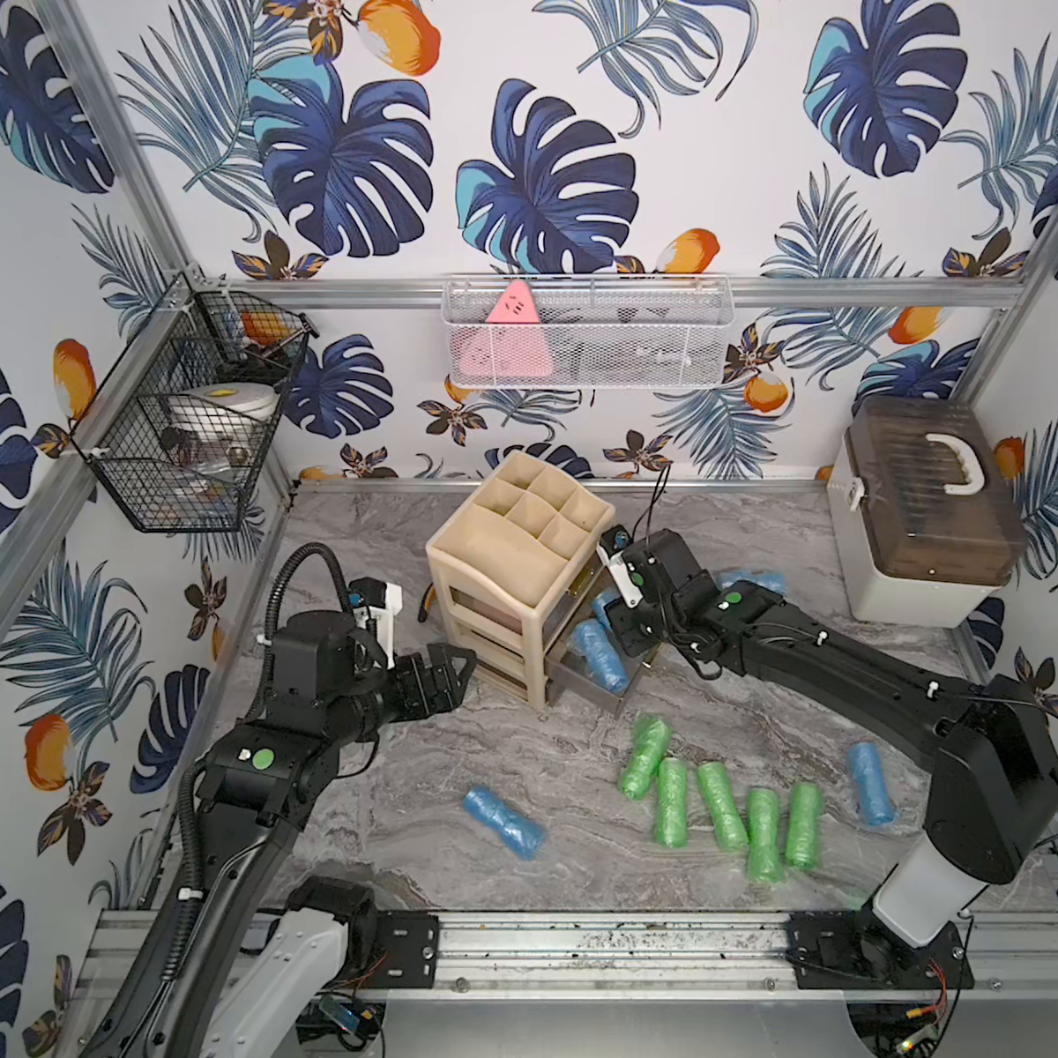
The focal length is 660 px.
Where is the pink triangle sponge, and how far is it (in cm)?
(509, 346), 90.0 cm
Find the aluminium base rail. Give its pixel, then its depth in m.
(708, 955), 0.771 m
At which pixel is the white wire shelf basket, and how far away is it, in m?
(604, 331), 1.052 m
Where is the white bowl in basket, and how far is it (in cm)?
(227, 412), 80.9 cm
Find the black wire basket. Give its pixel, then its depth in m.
(178, 439), 0.958 m
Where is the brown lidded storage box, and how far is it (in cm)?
(925, 500), 100.6 cm
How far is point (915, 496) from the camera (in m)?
1.002
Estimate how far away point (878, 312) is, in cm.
100.9
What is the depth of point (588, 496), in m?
0.870
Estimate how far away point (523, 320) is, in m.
0.912
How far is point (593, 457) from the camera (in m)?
1.256
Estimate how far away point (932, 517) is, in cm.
98.1
